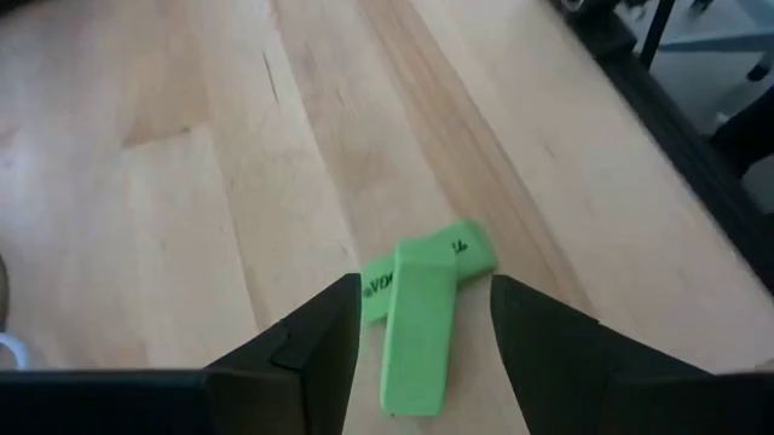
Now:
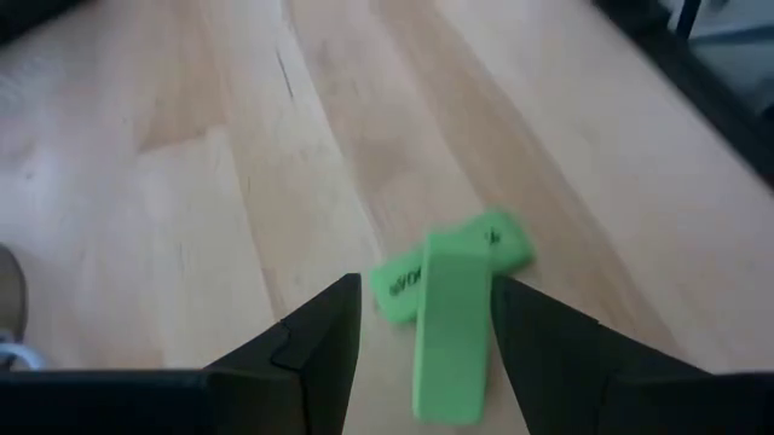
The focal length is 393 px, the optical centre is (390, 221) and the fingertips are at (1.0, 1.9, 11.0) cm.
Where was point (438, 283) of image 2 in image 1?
[408, 287]
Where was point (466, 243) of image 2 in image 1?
[435, 251]
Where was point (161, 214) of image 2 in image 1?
[144, 210]
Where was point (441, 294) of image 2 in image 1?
[410, 298]
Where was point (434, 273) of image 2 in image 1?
[405, 278]
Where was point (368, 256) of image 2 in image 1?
[344, 260]
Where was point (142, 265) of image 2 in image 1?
[124, 260]
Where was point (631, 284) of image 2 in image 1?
[581, 293]
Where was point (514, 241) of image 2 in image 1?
[479, 250]
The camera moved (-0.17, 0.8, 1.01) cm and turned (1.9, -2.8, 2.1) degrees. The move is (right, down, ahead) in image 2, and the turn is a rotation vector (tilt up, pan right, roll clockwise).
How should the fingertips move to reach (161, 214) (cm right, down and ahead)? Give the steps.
Match in image 1: (144, 210)
Lens distortion: small
With the camera's turn undone = (144, 210) rotated by (-1.9, 2.8, -2.1) degrees = (170, 232)
Parallax in y = 232 - 214 = 18 px
Pixels from centre = 232 - 221 = 11 px
Depth = (focal length * move down - pixels from centre * move ahead) / parallax = (393 * 0.8 - 11 * 1.01) / 18 = (314.4 - 11.11) / 18 = 303.29 / 18 = 16.8 cm
Right of the camera = (x - centre x) * depth / focal length = (161 - 390) * 16.8 / 393 = -9.8 cm
Down from the camera = (y - centre y) * depth / focal length = (214 - 221) * 16.8 / 393 = -0.3 cm
From the fingertips = (right, down, depth) - fingertips = (-9.8, -0.3, 16.8) - (1.0, 1.9, 11.0) = (-10.8, -2.2, 5.8) cm
Between the fingers? no
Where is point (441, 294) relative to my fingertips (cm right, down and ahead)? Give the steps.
Match in image 1: (410, 298)
Lens distortion: small
With the camera's turn undone = (410, 298) rotated by (-1.9, 2.8, -2.1) degrees = (433, 311)
Parallax in y = 311 - 294 = 17 px
Pixels from centre = 311 - 221 = 90 px
Depth = (focal length * move down - pixels from centre * move ahead) / parallax = (393 * 0.8 - 90 * 1.01) / 17 = (314.4 - 90.9) / 17 = 223.5 / 17 = 13.1 cm
Right of the camera = (x - centre x) * depth / focal length = (441 - 390) * 13.1 / 393 = 1.7 cm
Down from the camera = (y - centre y) * depth / focal length = (294 - 221) * 13.1 / 393 = 2.4 cm
From the fingertips = (right, down, depth) - fingertips = (1.7, 2.4, 13.1) - (1.0, 1.9, 11.0) = (0.7, 0.5, 2.1) cm
Between the fingers? no
